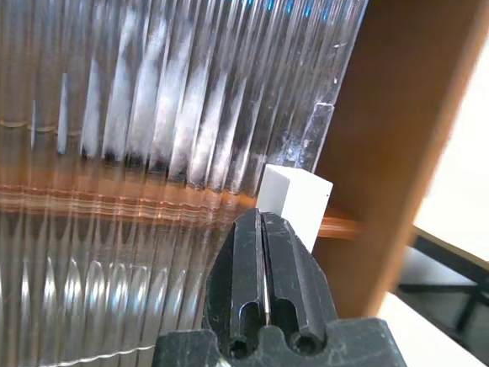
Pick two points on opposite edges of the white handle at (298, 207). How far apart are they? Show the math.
Actual span ≈ 2.4 cm
Edge pixels: (258, 194), (323, 216)
Apparent span = √((323 - 258)² + (216 - 194)²) = 69 px
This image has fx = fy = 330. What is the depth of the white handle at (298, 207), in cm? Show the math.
Depth = focal length · actual span / apparent span = 330 · 2.4 / 69 = 11.5 cm
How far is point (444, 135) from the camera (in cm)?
14.4
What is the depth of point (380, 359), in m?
0.05
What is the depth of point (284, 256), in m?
0.08
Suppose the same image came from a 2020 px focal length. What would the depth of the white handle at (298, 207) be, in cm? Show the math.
Depth = focal length · actual span / apparent span = 2020 · 2.4 / 69 = 70.3 cm
